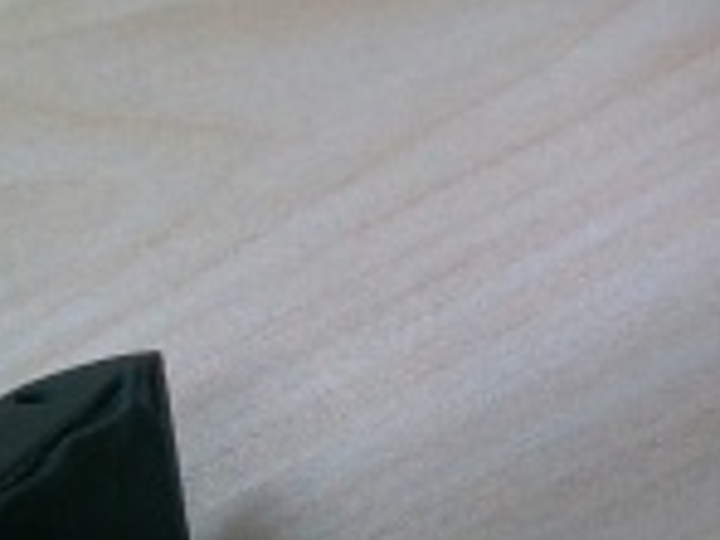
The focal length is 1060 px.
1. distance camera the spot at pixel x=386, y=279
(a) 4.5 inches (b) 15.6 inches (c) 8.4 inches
(a)
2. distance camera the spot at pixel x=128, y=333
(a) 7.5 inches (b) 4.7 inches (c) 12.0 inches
(b)
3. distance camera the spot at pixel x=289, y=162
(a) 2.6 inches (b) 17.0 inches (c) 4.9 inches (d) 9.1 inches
(c)
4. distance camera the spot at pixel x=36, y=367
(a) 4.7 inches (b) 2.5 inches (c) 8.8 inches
(a)
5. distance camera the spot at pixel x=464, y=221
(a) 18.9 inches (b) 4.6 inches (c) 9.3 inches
(b)
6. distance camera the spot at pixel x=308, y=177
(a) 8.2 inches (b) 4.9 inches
(b)
